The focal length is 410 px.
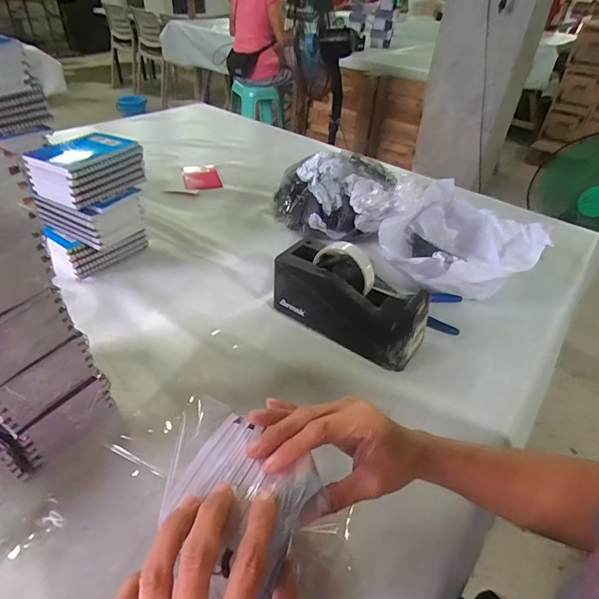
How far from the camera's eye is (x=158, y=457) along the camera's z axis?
412mm

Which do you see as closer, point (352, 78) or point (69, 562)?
point (69, 562)

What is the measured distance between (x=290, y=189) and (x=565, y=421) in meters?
1.319

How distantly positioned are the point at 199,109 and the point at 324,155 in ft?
2.362

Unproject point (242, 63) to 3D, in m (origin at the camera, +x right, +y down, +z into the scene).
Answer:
(-0.321, -1.321, 2.266)

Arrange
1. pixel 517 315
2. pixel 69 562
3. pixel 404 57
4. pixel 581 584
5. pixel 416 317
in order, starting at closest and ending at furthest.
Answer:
pixel 581 584, pixel 69 562, pixel 416 317, pixel 517 315, pixel 404 57

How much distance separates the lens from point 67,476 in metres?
0.388

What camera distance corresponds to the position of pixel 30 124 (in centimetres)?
61.1

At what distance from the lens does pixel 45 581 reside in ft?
1.061

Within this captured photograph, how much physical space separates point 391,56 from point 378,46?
165 mm

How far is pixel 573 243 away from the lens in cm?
78.1

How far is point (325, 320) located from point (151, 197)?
0.468 meters

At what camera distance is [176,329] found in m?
0.542

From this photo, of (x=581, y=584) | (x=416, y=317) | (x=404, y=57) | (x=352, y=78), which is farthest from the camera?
(x=404, y=57)

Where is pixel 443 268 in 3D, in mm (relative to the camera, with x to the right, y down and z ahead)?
(198, -42, 559)

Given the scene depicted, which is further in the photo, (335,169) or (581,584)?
(335,169)

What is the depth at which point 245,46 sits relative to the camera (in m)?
2.214

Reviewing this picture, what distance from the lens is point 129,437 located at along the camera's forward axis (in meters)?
0.427

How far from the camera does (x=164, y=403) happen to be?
0.460 m

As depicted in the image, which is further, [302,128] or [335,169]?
[302,128]

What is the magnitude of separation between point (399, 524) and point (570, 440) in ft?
4.306

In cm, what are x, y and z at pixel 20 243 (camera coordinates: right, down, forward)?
(-21.0, -4.2, 30.5)

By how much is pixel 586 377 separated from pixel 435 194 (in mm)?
1239
